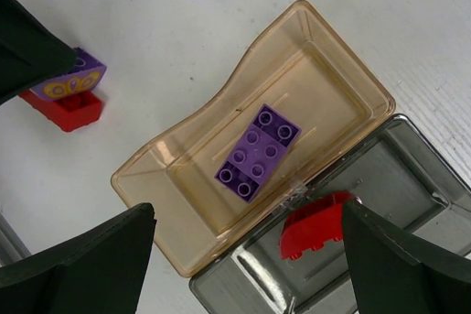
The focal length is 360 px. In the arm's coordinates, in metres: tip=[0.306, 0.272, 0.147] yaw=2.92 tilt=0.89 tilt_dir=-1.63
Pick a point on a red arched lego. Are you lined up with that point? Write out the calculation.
Red arched lego: at (314, 224)
Spot straight below the gripper: (276, 193)
Error right in the picture ≈ 0.023 m
Error up in the picture ≈ -0.020 m
Picture right, in the arm's axes = (cos(yaw), sin(yaw)) = (cos(2.92), sin(2.92)) = (-0.976, 0.220)
Picture up, in the arm's axes = (-sin(yaw), cos(yaw)) = (-0.220, -0.976)
Move = error right · picture right + error up · picture up = 0.023 · (-0.976, 0.220) + (-0.020) · (-0.220, -0.976) = (-0.018, 0.025) m
New position = tip + move = (0.306, 0.272) + (-0.018, 0.025) = (0.288, 0.297) m
Length of the move = √((-0.018)² + 0.025²) = 0.031 m
Lined up (within 0.02 m)? 0.031 ≥ 0.02, so no
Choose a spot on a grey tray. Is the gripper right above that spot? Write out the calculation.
Grey tray: at (279, 308)
Spot straight below the gripper: (276, 193)
Error right in the picture ≈ -0.006 m
Error up in the picture ≈ -0.092 m
Picture right, in the arm's axes = (cos(yaw), sin(yaw)) = (cos(2.92), sin(2.92)) = (-0.976, 0.220)
Picture up, in the arm's axes = (-sin(yaw), cos(yaw)) = (-0.220, -0.976)
Move = error right · picture right + error up · picture up = -0.006 · (-0.976, 0.220) + (-0.092) · (-0.220, -0.976) = (0.026, 0.088) m
New position = tip + move = (0.306, 0.272) + (0.026, 0.088) = (0.332, 0.360) m
Length of the move = √(0.026² + 0.088²) = 0.092 m
Lined up (within 0.02 m)? 0.092 ≥ 0.02, so no
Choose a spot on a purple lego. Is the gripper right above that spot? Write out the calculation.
Purple lego: at (259, 151)
Spot straight below the gripper: (276, 193)
Error right in the picture ≈ -0.014 m
Error up in the picture ≈ 0.027 m
Picture right, in the arm's axes = (cos(yaw), sin(yaw)) = (cos(2.92), sin(2.92)) = (-0.976, 0.220)
Picture up, in the arm's axes = (-sin(yaw), cos(yaw)) = (-0.220, -0.976)
Move = error right · picture right + error up · picture up = -0.014 · (-0.976, 0.220) + 0.027 · (-0.220, -0.976) = (0.008, -0.029) m
New position = tip + move = (0.306, 0.272) + (0.008, -0.029) = (0.314, 0.243) m
Length of the move = √(0.008² + (-0.029)²) = 0.030 m
Lined up (within 0.02 m)? 0.030 ≥ 0.02, so no
